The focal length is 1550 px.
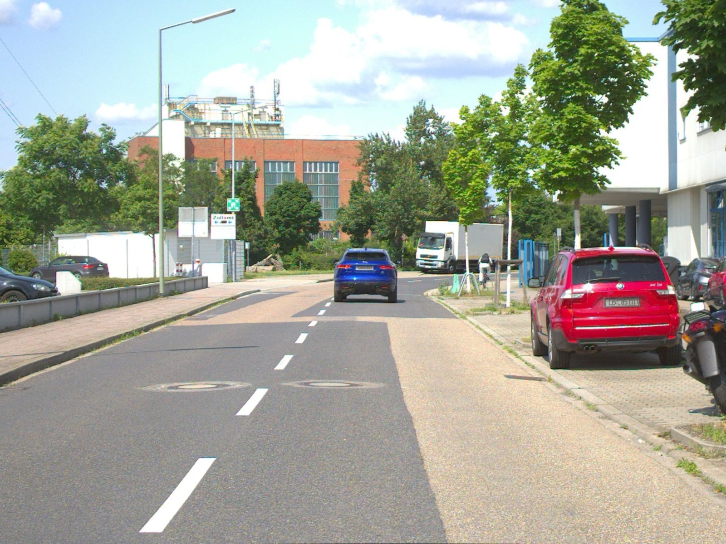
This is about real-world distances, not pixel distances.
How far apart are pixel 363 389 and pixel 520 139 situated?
72.4 feet

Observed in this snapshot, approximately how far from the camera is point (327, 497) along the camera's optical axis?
9.83 meters

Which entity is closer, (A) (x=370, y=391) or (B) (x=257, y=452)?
(B) (x=257, y=452)

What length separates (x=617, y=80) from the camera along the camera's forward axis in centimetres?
2576

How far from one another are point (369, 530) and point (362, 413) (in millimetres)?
6740

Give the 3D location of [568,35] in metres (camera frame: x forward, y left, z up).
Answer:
(26.18, -3.46, 3.97)

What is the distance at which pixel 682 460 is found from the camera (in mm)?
12158

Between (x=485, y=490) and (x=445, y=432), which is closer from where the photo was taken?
(x=485, y=490)

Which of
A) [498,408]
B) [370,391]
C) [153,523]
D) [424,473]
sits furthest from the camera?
[370,391]

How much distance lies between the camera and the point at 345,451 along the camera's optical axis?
12215 mm

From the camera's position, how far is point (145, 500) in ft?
31.9

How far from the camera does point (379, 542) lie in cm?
831

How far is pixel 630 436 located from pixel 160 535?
667 cm

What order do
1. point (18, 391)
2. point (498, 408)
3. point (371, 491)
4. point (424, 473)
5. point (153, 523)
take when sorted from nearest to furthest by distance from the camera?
point (153, 523), point (371, 491), point (424, 473), point (498, 408), point (18, 391)

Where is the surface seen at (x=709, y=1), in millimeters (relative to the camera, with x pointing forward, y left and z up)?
(12307, -2755, 2136)

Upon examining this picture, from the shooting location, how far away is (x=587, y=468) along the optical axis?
1153 cm

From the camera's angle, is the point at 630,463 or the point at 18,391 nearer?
the point at 630,463

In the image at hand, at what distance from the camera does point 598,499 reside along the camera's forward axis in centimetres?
1004

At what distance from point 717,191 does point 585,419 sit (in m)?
44.7

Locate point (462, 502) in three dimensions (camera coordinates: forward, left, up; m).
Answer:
(9.75, -0.63, -1.44)

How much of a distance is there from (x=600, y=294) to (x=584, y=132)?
504 centimetres

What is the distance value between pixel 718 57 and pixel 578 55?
13.5 metres

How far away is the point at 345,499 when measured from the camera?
32.2ft
